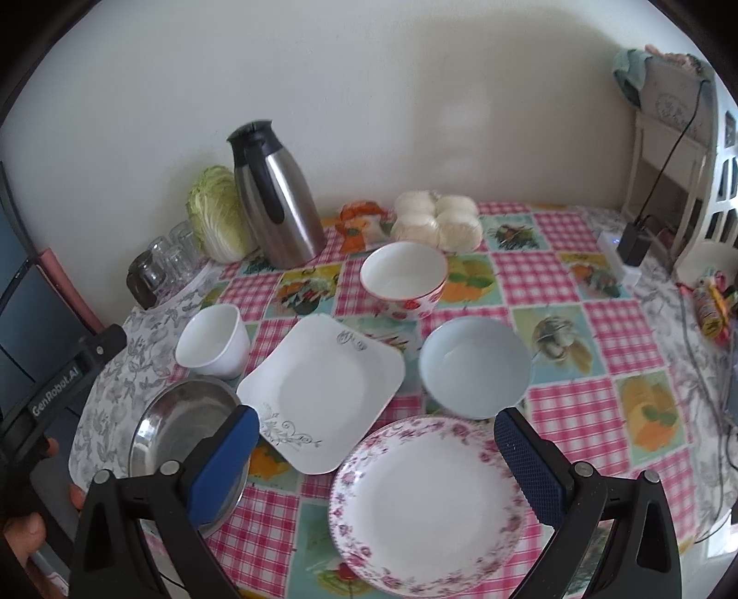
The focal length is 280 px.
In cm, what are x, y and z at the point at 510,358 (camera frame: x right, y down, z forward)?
(14.4, 3.6, 27.4)

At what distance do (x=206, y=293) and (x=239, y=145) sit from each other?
12.36 inches

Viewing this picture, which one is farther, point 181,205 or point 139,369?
point 181,205

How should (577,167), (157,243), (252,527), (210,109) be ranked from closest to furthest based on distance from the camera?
(252,527) < (210,109) < (577,167) < (157,243)

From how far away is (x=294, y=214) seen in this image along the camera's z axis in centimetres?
44.3

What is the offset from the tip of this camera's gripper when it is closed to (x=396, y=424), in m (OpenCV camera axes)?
(0.020, 0.059, 0.131)

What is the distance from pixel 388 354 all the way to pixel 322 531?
20.6 cm

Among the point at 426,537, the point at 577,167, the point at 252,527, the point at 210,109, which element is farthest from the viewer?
the point at 577,167

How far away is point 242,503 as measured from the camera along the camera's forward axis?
0.250 metres

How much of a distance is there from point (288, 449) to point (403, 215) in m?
0.366

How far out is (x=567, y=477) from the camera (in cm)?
5.8

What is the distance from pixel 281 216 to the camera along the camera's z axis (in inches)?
15.25

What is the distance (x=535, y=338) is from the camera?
32.0cm

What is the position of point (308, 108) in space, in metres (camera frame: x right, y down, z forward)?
(-0.132, -0.437, 0.437)

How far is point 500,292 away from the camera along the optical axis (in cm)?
37.7

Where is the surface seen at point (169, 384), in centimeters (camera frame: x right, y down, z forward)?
(-34.9, 10.1, 38.4)

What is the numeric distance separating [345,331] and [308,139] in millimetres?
433

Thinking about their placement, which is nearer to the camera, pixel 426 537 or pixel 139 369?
pixel 426 537

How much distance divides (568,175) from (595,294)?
0.351 metres

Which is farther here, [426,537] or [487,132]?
[487,132]

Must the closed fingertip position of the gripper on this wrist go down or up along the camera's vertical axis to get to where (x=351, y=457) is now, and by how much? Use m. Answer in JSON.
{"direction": "down", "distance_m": 0.089}

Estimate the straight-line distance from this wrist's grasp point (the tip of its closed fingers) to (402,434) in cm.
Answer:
15.5

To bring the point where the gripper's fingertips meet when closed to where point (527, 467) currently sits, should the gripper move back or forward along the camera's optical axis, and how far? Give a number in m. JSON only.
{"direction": "back", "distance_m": 0.055}

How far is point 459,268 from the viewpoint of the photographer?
1.380 ft

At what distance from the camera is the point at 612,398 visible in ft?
0.796

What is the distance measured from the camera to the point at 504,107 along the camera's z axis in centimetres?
40.0

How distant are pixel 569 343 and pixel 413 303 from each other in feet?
0.704
